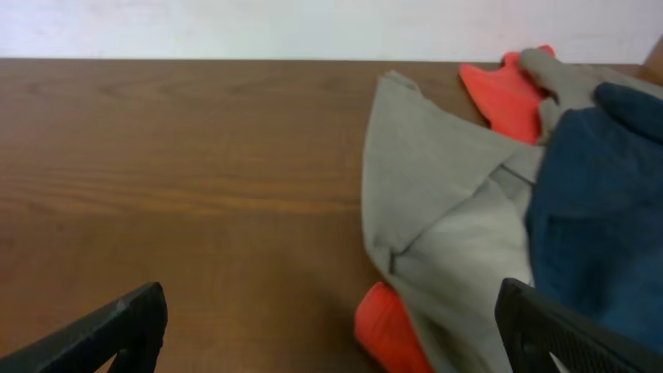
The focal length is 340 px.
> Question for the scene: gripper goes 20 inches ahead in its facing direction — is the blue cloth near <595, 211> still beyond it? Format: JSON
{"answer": false}
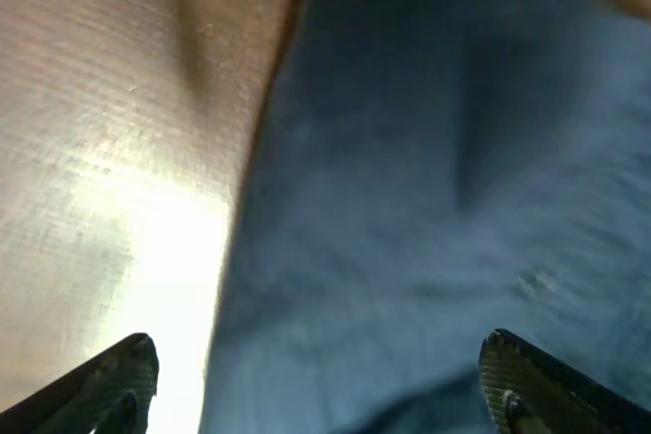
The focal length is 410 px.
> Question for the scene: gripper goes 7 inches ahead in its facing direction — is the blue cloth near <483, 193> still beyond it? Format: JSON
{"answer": false}
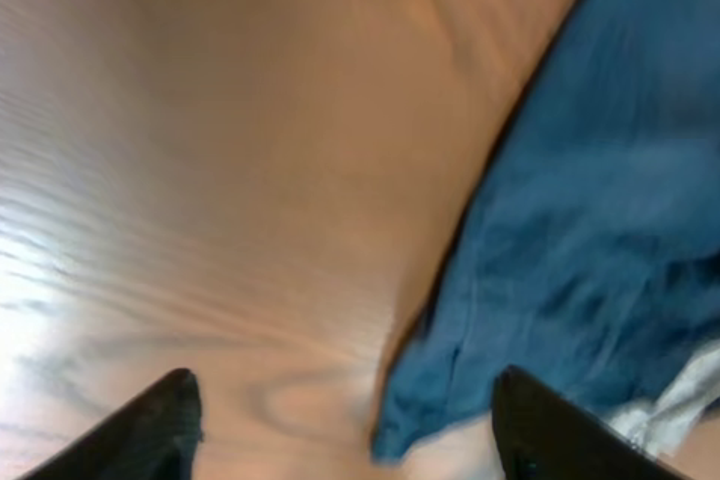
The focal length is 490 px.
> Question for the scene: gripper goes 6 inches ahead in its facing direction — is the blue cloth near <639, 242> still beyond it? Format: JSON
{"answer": true}
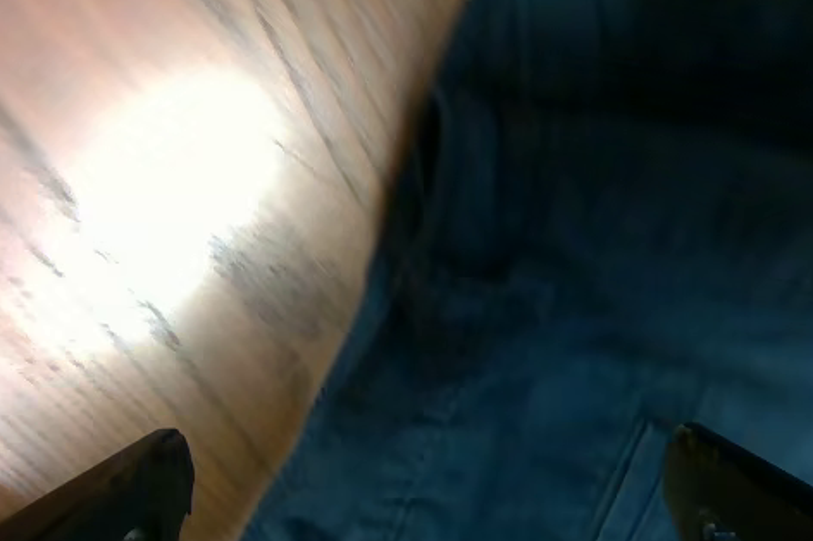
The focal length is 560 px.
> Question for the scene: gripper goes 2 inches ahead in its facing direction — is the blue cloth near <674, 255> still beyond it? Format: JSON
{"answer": true}
